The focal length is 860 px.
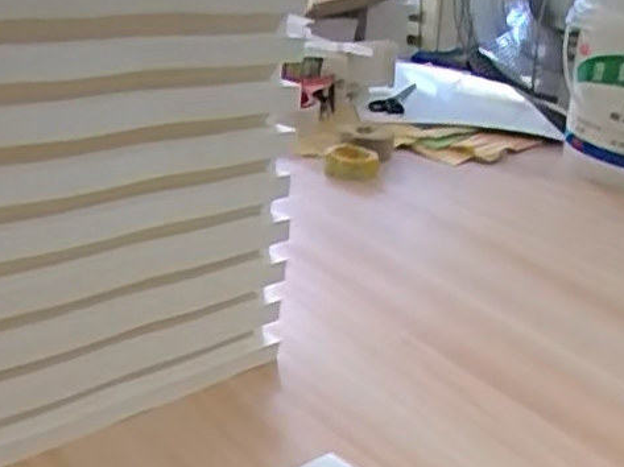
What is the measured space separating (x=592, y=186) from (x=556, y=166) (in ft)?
0.231

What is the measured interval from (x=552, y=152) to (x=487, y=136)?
91 mm

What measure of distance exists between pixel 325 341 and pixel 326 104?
548 millimetres

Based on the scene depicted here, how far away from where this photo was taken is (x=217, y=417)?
0.578 meters

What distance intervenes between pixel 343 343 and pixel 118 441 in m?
0.207

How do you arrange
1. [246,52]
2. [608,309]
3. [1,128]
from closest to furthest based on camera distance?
[1,128] → [246,52] → [608,309]

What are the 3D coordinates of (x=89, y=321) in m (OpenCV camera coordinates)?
(-0.134, 0.052, 0.535)

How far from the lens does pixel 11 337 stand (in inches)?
19.70

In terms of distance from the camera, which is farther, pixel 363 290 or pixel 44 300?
pixel 363 290

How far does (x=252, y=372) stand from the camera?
632 mm

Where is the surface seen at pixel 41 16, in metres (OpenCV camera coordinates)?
(-0.143, -0.115, 0.457)

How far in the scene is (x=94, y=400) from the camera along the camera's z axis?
21.81 inches

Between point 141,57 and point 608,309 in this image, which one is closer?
point 141,57

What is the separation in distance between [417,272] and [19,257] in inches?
16.61

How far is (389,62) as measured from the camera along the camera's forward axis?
4.161 ft

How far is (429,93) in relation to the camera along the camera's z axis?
1426 mm

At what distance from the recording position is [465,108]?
1430 mm

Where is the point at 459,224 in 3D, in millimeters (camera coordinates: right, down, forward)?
(162, -10, 940)

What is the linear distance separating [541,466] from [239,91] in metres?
0.310

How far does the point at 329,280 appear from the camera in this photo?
794mm

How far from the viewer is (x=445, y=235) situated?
0.896 m

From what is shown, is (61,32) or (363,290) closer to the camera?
(61,32)

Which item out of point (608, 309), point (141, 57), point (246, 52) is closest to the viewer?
point (141, 57)
